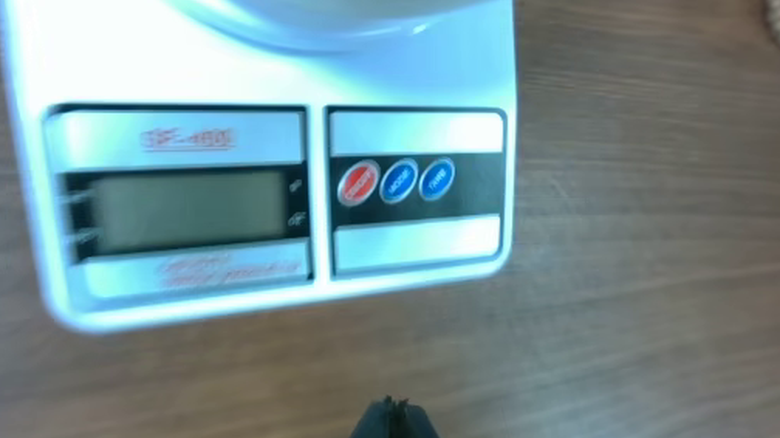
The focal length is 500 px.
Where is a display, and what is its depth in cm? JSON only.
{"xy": [161, 211], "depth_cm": 14.1}
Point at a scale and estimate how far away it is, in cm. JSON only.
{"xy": [257, 175], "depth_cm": 15.0}
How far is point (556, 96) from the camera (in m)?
0.22
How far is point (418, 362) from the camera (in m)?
0.20
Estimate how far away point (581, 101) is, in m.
0.22
